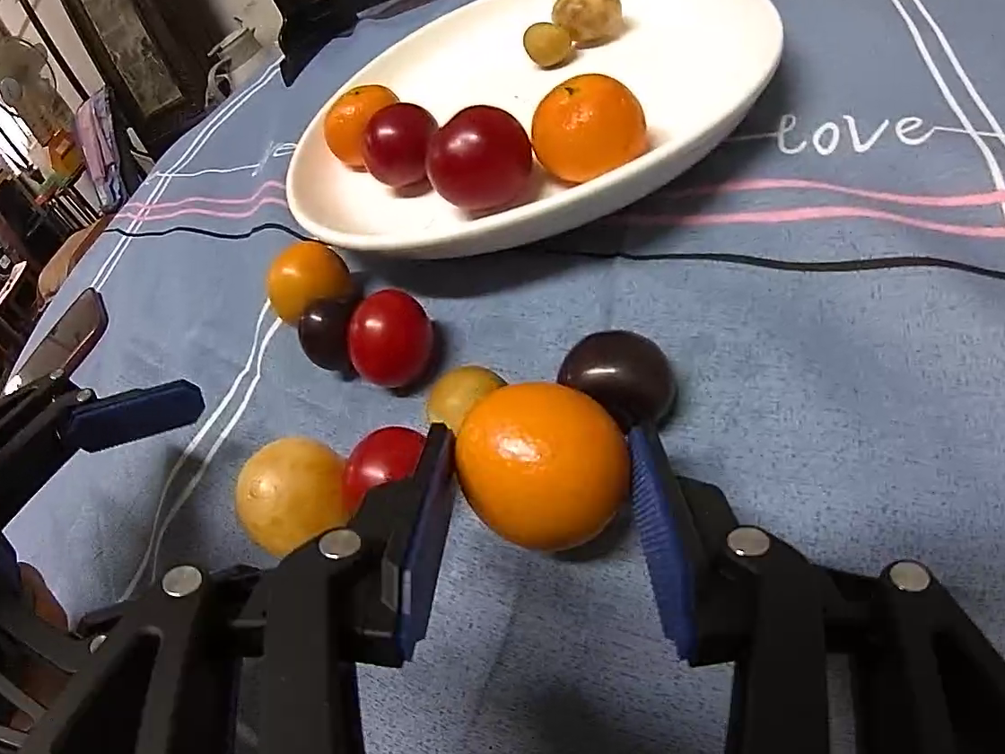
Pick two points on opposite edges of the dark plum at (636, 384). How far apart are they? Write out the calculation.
True span ≈ 3.1 cm
Opposite edges: (578, 342), (672, 410)
Span in pixels = √((672 − 578)² + (410 − 342)²) = 116 px
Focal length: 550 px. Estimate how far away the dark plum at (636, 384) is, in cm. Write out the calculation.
Depth = focal length × true span / span in pixels = 550 × 3.1 / 116 = 14.7 cm
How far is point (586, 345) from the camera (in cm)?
14.7
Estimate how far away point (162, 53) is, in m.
1.22
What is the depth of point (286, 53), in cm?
50.4
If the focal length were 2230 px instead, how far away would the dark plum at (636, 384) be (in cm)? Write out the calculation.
Depth = focal length × true span / span in pixels = 2230 × 3.1 / 116 = 59.6 cm
